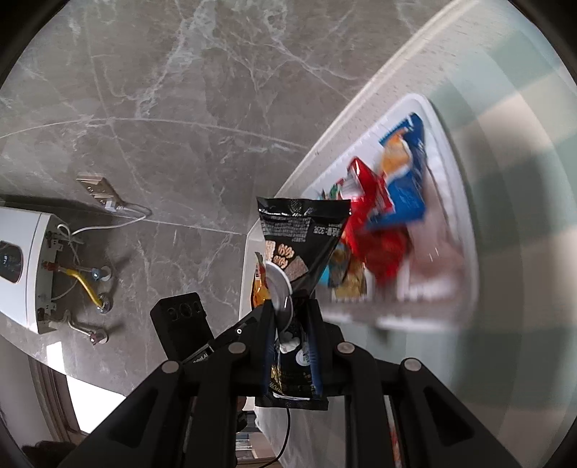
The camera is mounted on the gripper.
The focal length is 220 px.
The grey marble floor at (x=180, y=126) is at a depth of 23.2 cm.
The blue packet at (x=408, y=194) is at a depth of 12.6 cm.
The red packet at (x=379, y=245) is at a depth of 16.2 cm.
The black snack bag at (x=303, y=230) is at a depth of 11.1 cm.
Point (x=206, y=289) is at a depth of 63.0 cm.
